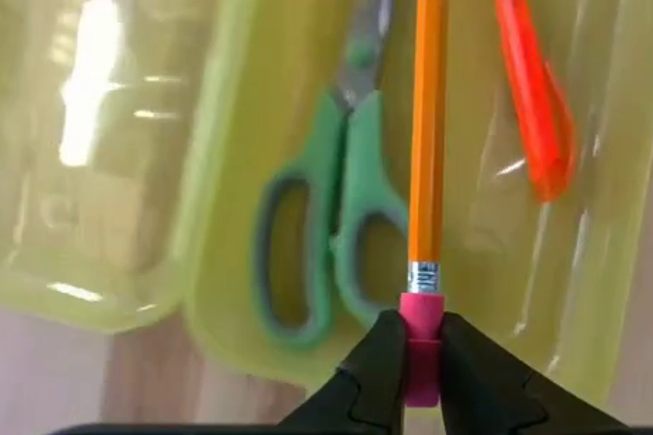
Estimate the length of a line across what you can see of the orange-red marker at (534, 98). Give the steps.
Real span ≈ 1.8 cm
Endpoints: (514, 103), (563, 92)
Apparent span = √((563 - 514)² + (103 - 92)²) = 50 px
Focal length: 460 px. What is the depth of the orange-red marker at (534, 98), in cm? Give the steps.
Depth = focal length · real span / apparent span = 460 · 1.8 / 50 = 16.6 cm
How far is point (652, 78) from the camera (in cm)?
17.4
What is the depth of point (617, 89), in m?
0.175
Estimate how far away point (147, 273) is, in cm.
19.4
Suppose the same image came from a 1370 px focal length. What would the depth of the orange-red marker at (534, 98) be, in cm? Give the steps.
Depth = focal length · real span / apparent span = 1370 · 1.8 / 50 = 49.3 cm
